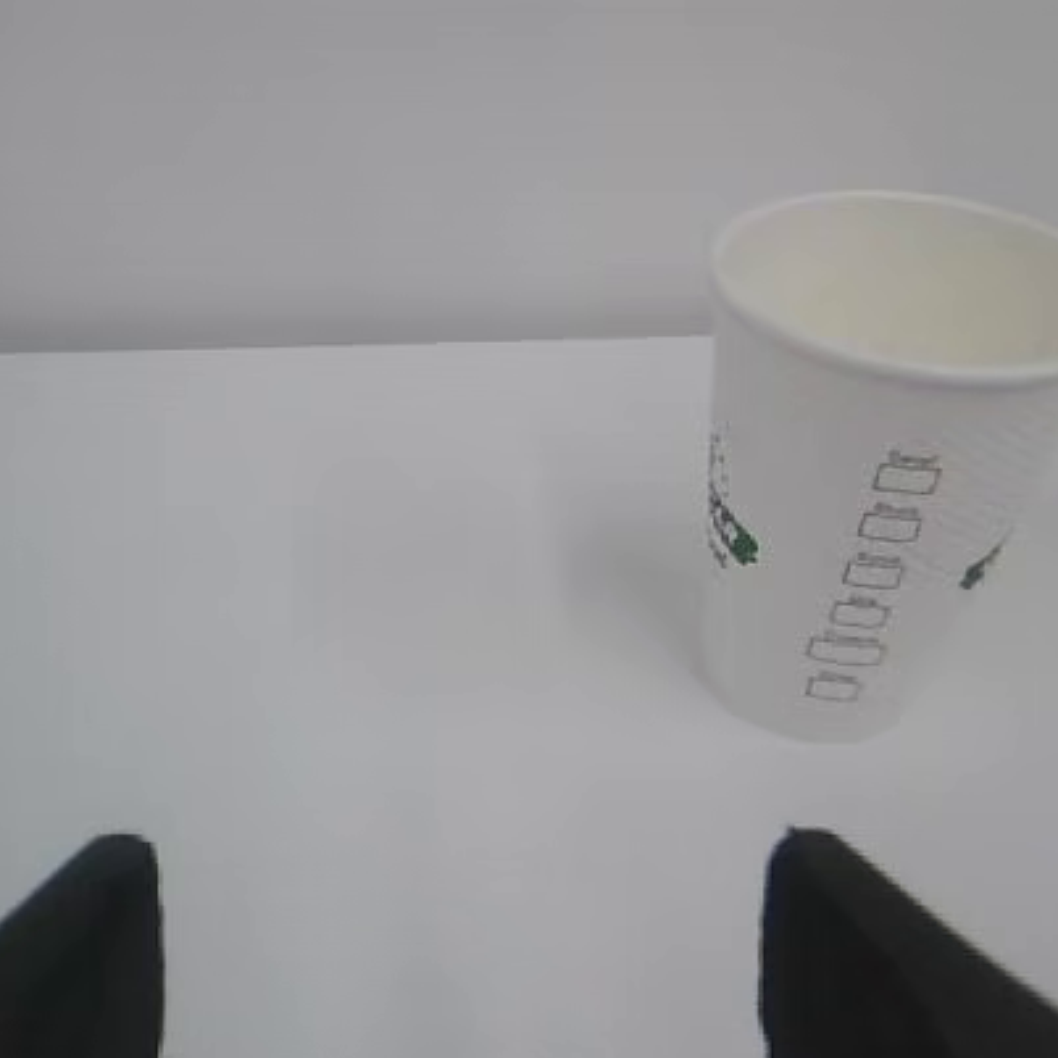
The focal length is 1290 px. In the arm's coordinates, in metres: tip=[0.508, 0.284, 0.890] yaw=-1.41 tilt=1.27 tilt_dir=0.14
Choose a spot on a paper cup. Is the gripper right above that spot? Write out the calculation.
Paper cup: at (959, 380)
Spot straight below the gripper: below the picture
Gap right in the picture ≈ 0.097 m
Gap up in the picture ≈ 0.143 m
Picture right, in the arm's axes = (cos(yaw), sin(yaw)) = (cos(-1.41), sin(-1.41)) = (0.160, -0.987)
Picture up, in the arm's axes = (-sin(yaw), cos(yaw)) = (0.987, 0.160)
Move = gap right × picture right + gap up × picture up = 0.097 × (0.160, -0.987) + 0.143 × (0.987, 0.160) = (0.157, -0.073) m
Target = tip + move = (0.508, 0.284) + (0.157, -0.073) = (0.665, 0.211) m
Distance to move = √(0.157² + (-0.073)²) = 0.173 m
Lined up (within 0.02 m)? 0.173 ≥ 0.02, so no
